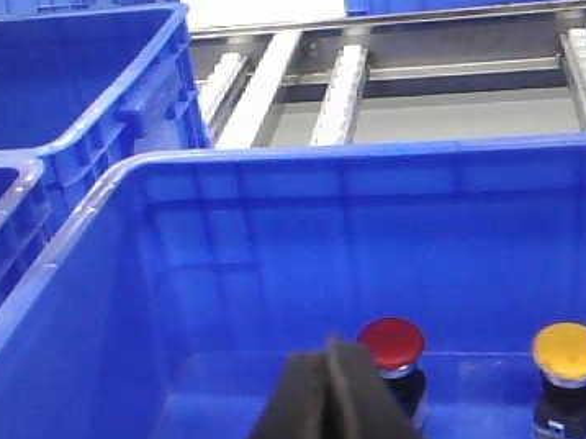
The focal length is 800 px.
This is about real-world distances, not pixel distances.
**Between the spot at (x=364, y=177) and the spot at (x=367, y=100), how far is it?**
668 mm

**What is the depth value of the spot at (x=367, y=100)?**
1136 mm

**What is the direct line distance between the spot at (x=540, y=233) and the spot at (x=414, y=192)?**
81 mm

